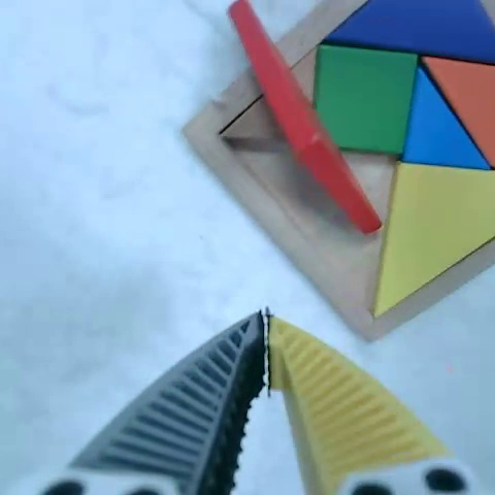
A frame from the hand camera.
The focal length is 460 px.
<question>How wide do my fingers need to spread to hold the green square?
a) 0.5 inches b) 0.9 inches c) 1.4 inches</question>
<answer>c)</answer>
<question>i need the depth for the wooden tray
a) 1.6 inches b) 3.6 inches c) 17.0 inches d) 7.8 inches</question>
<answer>d)</answer>
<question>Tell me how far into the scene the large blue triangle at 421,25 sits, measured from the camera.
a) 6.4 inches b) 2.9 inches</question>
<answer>a)</answer>
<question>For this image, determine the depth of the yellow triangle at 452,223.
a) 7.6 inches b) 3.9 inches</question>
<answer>a)</answer>
